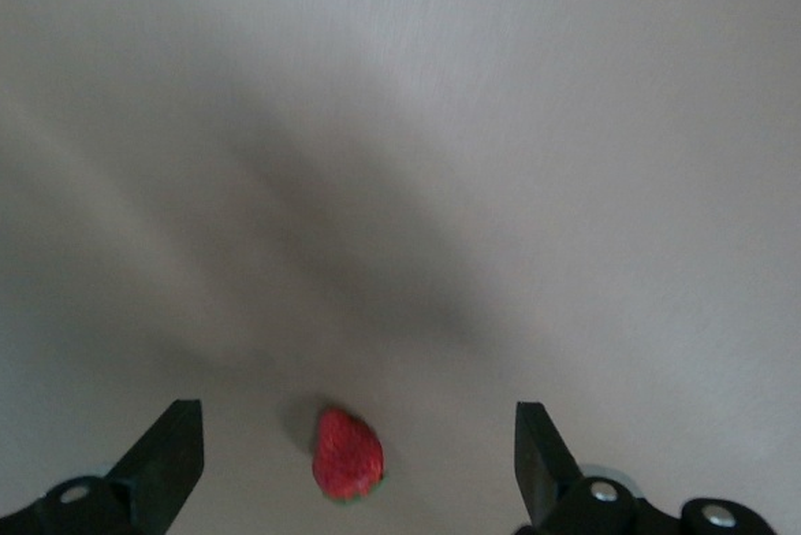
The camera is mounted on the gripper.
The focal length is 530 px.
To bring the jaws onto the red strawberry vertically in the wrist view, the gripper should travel 4.8 cm down.
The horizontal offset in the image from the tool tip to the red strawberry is 0.9 cm left.
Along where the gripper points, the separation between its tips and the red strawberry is 5.8 cm.
